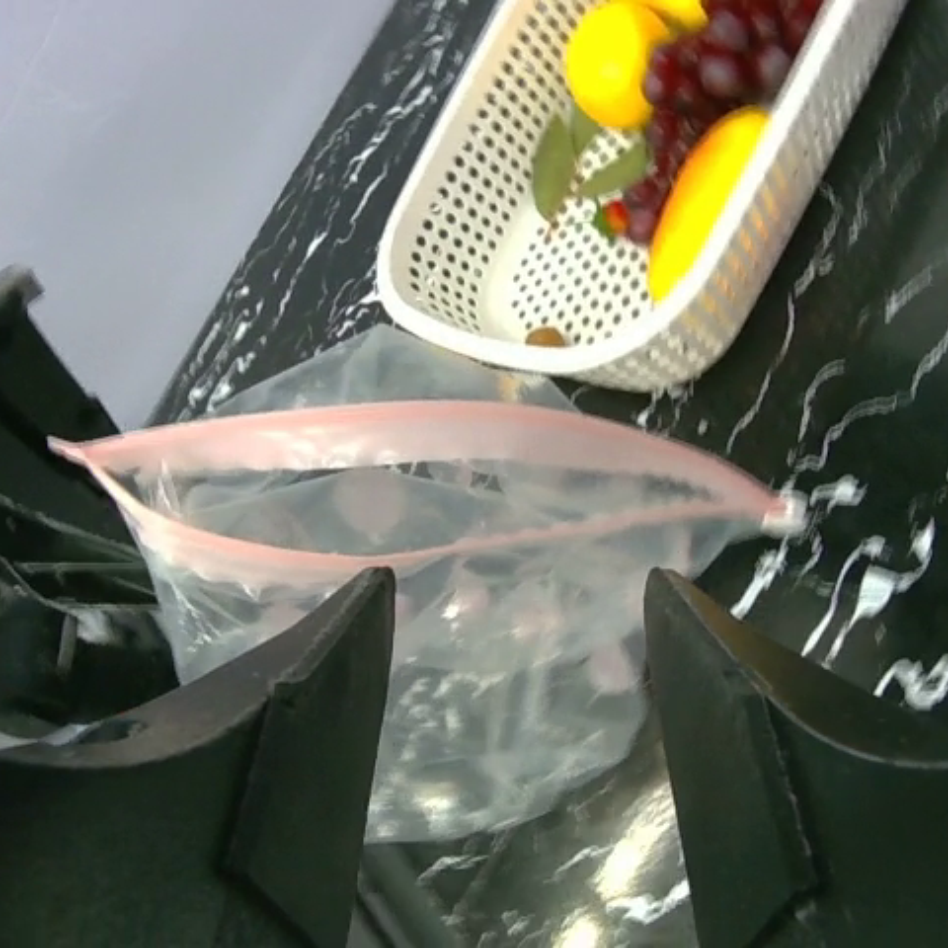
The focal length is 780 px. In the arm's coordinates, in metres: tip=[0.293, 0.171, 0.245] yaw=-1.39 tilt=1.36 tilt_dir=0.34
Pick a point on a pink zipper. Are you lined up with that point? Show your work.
Pink zipper: pixel (419, 427)
Spot straight below the gripper: (845, 720)
Error right in the image ≈ -0.039 m
Error up in the image ≈ 0.052 m
Image right, in the arm's axes = (cos(yaw), sin(yaw)) = (cos(-1.39), sin(-1.39)) = (0.180, -0.984)
Image up, in the arm's axes = (-sin(yaw), cos(yaw)) = (0.984, 0.180)
Move = error right × image right + error up × image up = -0.039 × (0.180, -0.984) + 0.052 × (0.984, 0.180) = (0.044, 0.048) m
Target = tip + move = (0.293, 0.171) + (0.044, 0.048) = (0.337, 0.219) m
Distance to move = √(0.044² + 0.048²) = 0.065 m
Lined up (within 0.02 m)? 0.065 ≥ 0.02, so no
